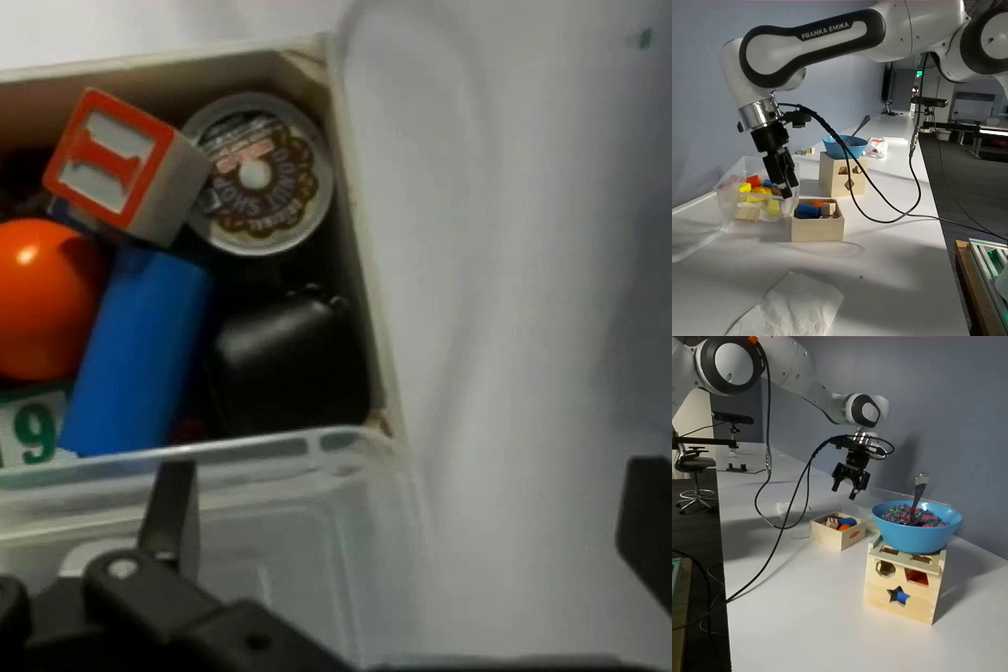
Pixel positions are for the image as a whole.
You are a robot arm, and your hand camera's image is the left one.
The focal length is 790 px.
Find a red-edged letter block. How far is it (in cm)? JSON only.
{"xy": [112, 162], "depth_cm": 20.4}
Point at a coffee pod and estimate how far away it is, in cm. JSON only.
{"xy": [263, 178], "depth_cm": 23.5}
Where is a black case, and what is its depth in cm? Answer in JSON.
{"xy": [289, 361], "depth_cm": 23.3}
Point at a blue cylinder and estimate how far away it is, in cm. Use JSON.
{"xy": [139, 345], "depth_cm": 22.0}
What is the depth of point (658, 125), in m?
0.301
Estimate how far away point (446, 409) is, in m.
0.288
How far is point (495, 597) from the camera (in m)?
0.283
